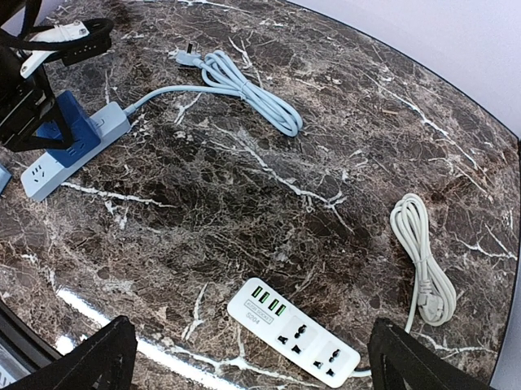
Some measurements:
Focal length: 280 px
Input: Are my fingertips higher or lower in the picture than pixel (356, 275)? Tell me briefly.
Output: The fingertips are lower in the picture.
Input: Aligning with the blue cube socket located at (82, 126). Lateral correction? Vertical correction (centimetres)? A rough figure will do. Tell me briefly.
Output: Approximately 19 cm to the left and 4 cm up.
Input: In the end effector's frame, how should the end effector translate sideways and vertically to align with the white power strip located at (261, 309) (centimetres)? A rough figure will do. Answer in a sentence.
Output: Aligning the claw with the white power strip located at (261, 309) in the gripper's own frame takes 1 cm to the right and 13 cm down.
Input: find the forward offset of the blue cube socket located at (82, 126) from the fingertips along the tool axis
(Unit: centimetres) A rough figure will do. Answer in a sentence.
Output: It's 21 cm.
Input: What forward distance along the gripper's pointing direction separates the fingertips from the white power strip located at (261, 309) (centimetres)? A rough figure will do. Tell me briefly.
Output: Around 13 cm to go.
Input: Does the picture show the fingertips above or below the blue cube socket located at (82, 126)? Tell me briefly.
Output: The fingertips appear below the blue cube socket located at (82, 126) in the picture.
